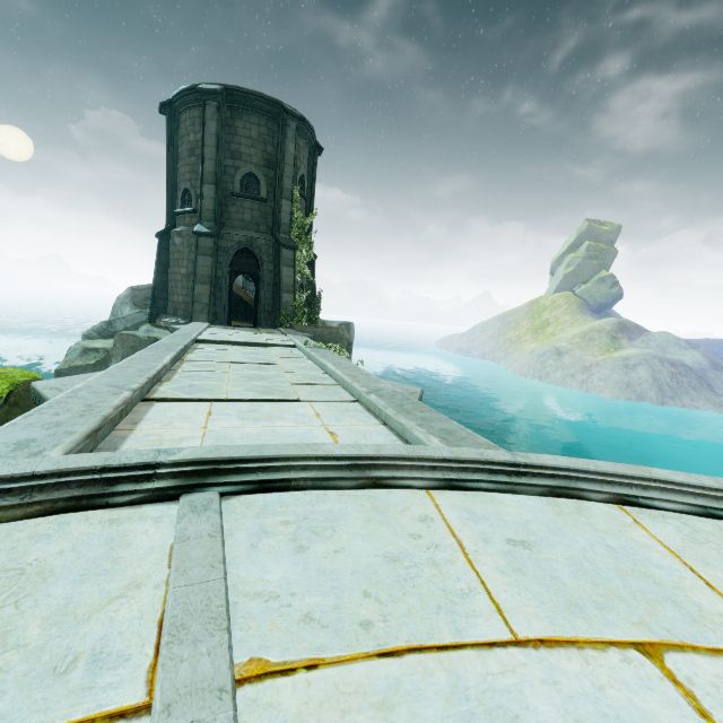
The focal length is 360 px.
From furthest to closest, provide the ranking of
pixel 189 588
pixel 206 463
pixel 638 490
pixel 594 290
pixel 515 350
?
pixel 594 290
pixel 515 350
pixel 638 490
pixel 206 463
pixel 189 588

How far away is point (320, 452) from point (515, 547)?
4.78 ft

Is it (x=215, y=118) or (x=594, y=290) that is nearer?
(x=215, y=118)

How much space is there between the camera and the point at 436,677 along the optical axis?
133 cm

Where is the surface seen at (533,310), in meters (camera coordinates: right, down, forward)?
(30.37, -9.06, 63.72)

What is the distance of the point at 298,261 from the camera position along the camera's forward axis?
1795 centimetres

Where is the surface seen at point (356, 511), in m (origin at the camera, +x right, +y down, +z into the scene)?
(-0.03, 0.99, 2.38)

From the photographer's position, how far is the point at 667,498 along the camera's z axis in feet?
9.24

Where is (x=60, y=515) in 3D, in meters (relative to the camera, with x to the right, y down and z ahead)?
(-1.71, 0.88, 2.05)

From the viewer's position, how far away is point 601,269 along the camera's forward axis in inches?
2442

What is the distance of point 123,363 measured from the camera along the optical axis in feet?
18.5

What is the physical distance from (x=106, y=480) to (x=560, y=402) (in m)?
41.8

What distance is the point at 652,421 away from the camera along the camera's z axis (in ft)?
107

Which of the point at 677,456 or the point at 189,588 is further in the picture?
the point at 677,456

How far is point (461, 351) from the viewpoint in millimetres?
65125

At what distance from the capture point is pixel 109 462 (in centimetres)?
233

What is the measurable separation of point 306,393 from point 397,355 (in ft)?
223

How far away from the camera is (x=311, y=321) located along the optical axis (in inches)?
802

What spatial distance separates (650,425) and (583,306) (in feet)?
105

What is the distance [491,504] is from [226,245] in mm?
16028

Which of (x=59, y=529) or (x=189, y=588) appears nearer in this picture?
(x=189, y=588)

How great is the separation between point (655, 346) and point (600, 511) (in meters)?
51.3

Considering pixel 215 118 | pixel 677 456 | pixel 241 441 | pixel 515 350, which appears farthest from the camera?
pixel 515 350
